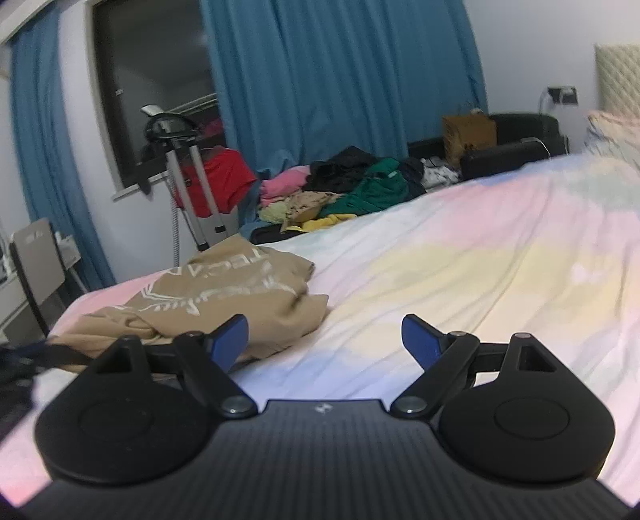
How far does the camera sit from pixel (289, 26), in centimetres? 124 centimetres.
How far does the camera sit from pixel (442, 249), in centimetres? 44 centimetres.
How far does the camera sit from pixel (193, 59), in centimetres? 137 centimetres.
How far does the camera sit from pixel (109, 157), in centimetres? 140 centimetres.
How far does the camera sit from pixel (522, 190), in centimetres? 53 centimetres.
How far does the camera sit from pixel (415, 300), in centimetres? 35 centimetres.
